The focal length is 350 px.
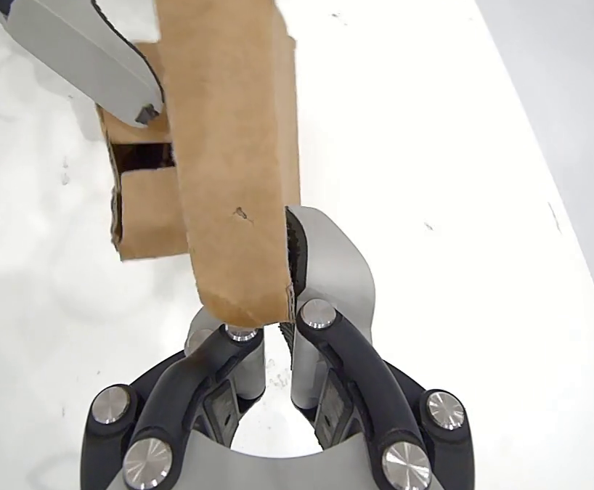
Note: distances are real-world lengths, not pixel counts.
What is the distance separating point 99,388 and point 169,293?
0.229ft

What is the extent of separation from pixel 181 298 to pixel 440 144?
23.5cm

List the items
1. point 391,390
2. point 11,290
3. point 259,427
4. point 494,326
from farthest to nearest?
1. point 494,326
2. point 259,427
3. point 11,290
4. point 391,390

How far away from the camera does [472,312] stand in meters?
0.305

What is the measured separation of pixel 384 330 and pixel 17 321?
0.243m

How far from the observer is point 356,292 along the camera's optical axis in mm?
97

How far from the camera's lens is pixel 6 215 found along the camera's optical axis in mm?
194

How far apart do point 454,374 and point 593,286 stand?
19.4cm

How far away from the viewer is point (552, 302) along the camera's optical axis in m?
0.336

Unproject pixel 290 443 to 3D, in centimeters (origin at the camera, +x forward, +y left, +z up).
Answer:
(25.8, 0.8, -14.5)

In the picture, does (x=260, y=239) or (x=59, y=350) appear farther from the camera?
(x=59, y=350)

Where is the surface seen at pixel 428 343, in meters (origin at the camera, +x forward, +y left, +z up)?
(0.292, -0.104, -0.082)

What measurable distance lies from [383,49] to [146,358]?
0.283 m

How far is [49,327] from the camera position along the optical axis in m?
0.205

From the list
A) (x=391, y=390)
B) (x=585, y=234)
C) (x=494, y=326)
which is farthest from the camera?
(x=585, y=234)

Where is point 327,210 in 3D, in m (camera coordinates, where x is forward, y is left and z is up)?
(0.257, -0.017, 0.024)

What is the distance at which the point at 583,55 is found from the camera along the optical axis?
48.61 inches

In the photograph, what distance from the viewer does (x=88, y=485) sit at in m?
0.062

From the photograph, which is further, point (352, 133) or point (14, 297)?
point (352, 133)

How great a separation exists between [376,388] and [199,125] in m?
0.062

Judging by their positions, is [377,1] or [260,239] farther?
[377,1]

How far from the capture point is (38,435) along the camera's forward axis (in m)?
0.206

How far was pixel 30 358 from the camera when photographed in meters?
0.202
